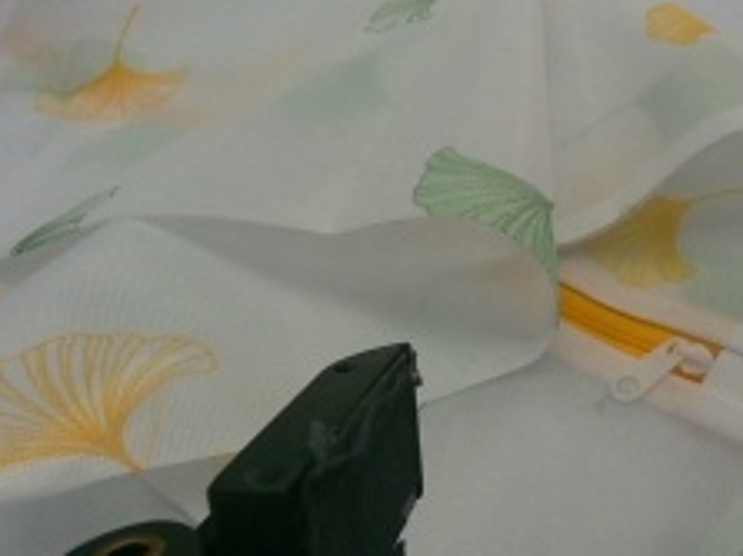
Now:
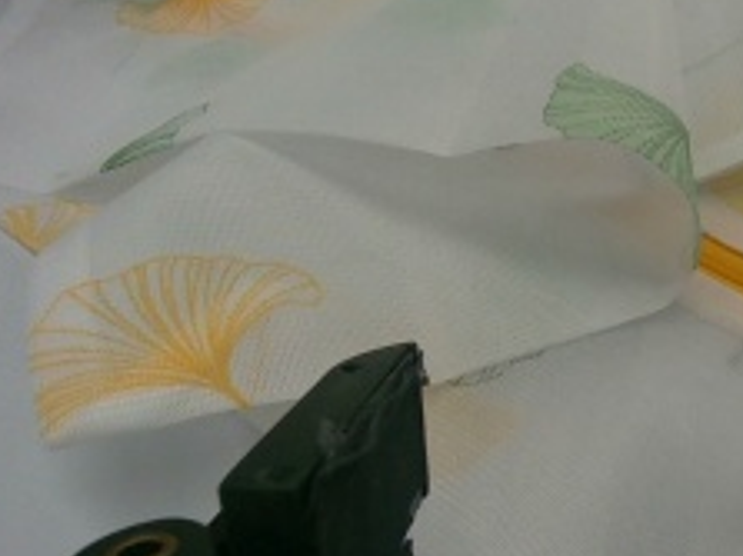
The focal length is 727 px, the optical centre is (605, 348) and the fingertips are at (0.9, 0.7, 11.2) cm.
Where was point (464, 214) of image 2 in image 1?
[350, 285]
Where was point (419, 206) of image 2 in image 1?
[306, 278]
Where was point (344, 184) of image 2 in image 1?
[236, 261]
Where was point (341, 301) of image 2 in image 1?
[234, 369]
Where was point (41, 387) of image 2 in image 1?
out of view
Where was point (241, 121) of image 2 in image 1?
[144, 206]
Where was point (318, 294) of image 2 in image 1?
[212, 363]
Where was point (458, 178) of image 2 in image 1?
[343, 253]
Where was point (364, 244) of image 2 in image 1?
[255, 315]
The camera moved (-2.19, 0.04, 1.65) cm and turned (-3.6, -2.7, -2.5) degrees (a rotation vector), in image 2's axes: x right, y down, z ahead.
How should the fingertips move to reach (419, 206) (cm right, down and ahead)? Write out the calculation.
Match in image 1: (306, 278)
Lens distortion: small
Without the rotation = (306, 278) rotated by (3.6, 2.7, 2.5) degrees = (347, 221)
Disparity in x = 347 − 419 = -72 px
Pixels from centre = 347 − 605 = -258 px
Depth = (focal length × move right − pixels from centre × move ahead) ÷ disparity = (727 × (-2.19) − (-258) × 1.65) ÷ (-72) = (-1592.13 − (-425.7)) ÷ (-72) = -1166.43 ÷ (-72) = 16.2 cm
Right of the camera = (x − centre x) × depth ÷ focal length = (419 − 605) × 16.2 ÷ 727 = -4.1 cm
Down from the camera = (y − centre y) × depth ÷ focal length = (206 − 348) × 16.2 ÷ 727 = -3.2 cm
Offset = (right, down, depth) − fingertips = (-4.1, -3.2, 16.2) − (0.9, 0.7, 11.2) = (-5.0, -3.9, 5.0) cm
Between the fingers? no
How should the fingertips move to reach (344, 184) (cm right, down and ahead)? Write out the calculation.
Match in image 1: (236, 261)
Lens distortion: small
Without the rotation = (236, 261) rotated by (3.6, 2.7, 2.5) degrees = (280, 202)
Disparity in x = 280 − 344 = -64 px
Pixels from centre = 280 − 605 = -325 px
Depth = (focal length × move right − pixels from centre × move ahead) ÷ disparity = (727 × (-2.19) − (-325) × 1.65) ÷ (-64) = (-1592.13 − (-536.25)) ÷ (-64) = -1055.88 ÷ (-64) = 16.5 cm
Right of the camera = (x − centre x) × depth ÷ focal length = (344 − 605) × 16.5 ÷ 727 = -5.9 cm
Down from the camera = (y − centre y) × depth ÷ focal length = (184 − 348) × 16.5 ÷ 727 = -3.7 cm
Offset = (right, down, depth) − fingertips = (-5.9, -3.7, 16.5) − (0.9, 0.7, 11.2) = (-6.8, -4.4, 5.3) cm
Between the fingers? no
